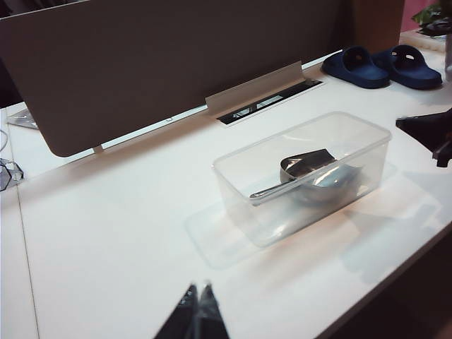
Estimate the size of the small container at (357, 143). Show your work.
True size ≈ 29.3 cm
Opposite edges: (226, 208), (390, 139)
Size in pixels = √((390 − 226)² + (208 − 139)²) = 178 px
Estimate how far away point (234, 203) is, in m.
0.508
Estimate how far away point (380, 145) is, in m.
0.525
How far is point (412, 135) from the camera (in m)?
0.463
